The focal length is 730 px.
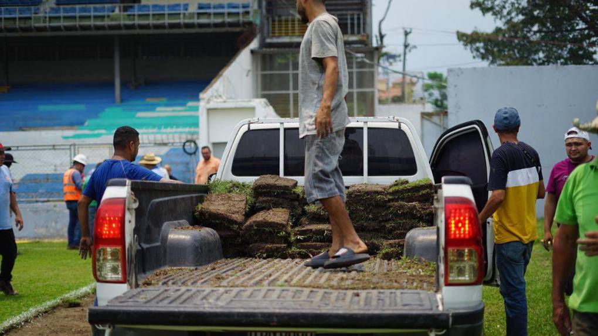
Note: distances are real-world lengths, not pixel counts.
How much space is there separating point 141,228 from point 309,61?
1.52 metres

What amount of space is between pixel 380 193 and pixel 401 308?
2155 millimetres

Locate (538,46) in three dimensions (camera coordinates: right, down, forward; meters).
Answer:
(9.50, -4.82, 29.00)

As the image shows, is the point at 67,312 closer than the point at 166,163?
Yes

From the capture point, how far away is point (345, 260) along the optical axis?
461cm

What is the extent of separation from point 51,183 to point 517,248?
60.0 feet

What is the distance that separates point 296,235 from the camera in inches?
222

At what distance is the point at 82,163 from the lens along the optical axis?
16.4m

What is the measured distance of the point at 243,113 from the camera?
2272cm

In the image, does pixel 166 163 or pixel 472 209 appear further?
pixel 166 163

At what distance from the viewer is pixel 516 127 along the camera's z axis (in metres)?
5.95

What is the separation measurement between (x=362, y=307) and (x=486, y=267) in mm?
2830

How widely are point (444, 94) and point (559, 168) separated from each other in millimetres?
56699

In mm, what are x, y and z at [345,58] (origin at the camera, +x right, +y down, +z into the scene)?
(315, -748, 5004)

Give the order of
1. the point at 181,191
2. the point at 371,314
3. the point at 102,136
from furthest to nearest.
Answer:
the point at 102,136 > the point at 181,191 > the point at 371,314

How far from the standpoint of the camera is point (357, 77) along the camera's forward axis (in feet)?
106

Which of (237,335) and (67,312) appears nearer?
(237,335)

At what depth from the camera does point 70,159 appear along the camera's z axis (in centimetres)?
2081

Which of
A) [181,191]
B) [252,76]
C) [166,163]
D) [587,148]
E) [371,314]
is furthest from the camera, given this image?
[252,76]

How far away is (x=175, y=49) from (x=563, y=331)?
111 feet

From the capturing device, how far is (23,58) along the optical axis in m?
36.4

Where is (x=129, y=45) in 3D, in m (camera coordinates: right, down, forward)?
(-8.34, -6.06, 36.06)

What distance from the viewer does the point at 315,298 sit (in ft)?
12.5
